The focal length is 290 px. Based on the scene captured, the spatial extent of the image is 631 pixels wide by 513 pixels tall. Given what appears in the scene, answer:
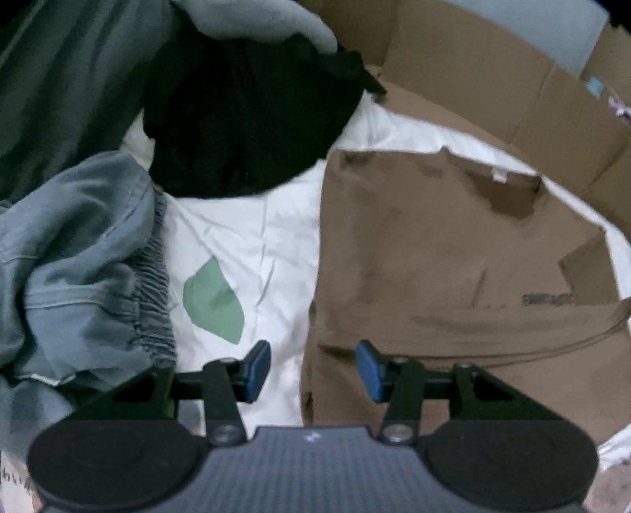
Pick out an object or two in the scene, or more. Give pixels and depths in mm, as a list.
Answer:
- brown shirt (454, 276): 272 mm

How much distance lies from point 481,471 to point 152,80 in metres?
0.38

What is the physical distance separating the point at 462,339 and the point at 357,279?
4.61 inches

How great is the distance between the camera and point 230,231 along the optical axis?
0.848 feet

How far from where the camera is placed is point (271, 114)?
0.876 ft

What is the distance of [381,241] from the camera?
0.27 meters

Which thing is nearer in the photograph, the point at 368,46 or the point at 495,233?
the point at 495,233

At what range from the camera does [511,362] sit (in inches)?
9.32

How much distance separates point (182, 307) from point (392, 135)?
338 millimetres

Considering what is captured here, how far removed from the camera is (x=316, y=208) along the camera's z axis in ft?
0.93

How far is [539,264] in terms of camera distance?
0.30 metres

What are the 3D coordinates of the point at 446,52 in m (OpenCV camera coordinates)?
(0.233, -0.380, 0.371)

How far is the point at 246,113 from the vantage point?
0.856ft

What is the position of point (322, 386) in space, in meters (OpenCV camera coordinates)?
(0.006, 0.088, 0.202)

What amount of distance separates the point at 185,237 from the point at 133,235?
6.0 centimetres

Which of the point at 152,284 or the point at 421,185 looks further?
the point at 421,185

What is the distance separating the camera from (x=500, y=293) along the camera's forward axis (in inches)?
10.69

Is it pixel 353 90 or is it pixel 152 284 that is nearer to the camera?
pixel 152 284
